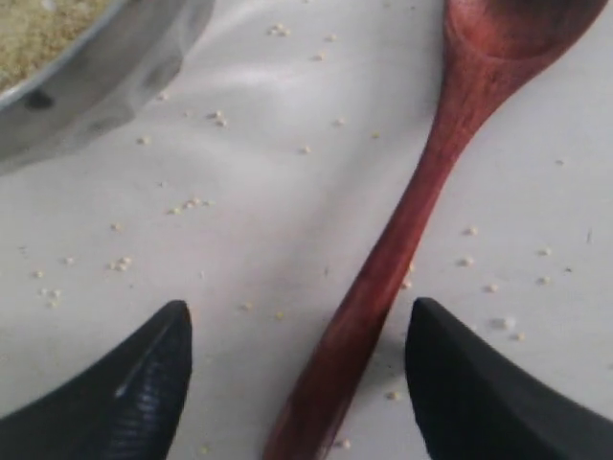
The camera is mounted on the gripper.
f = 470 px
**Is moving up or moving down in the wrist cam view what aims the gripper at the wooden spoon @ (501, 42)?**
up

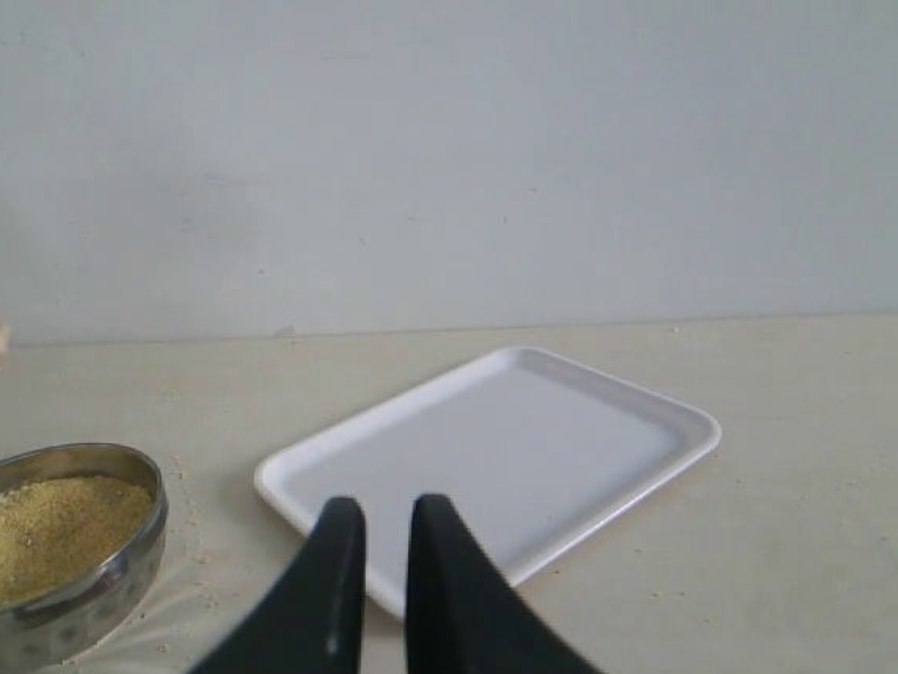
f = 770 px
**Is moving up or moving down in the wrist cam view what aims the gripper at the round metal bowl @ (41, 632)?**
down

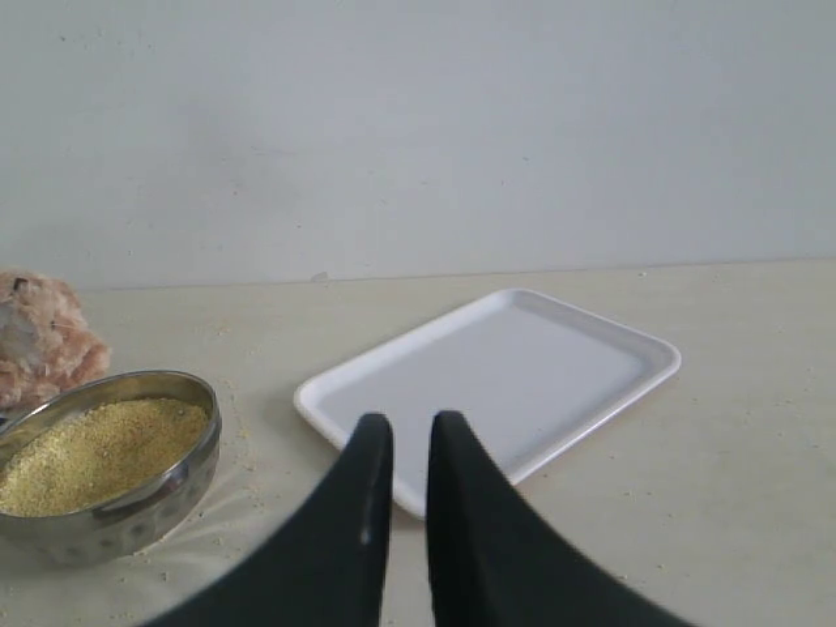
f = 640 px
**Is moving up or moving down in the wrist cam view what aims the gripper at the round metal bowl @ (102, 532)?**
down

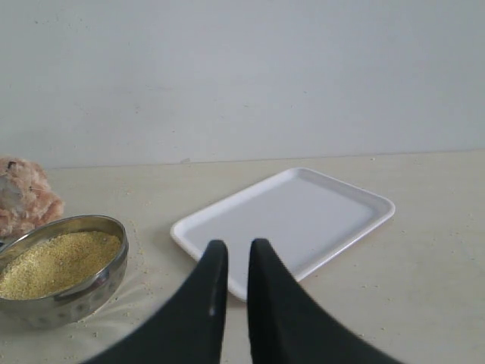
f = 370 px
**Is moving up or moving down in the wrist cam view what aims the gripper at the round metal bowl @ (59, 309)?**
down

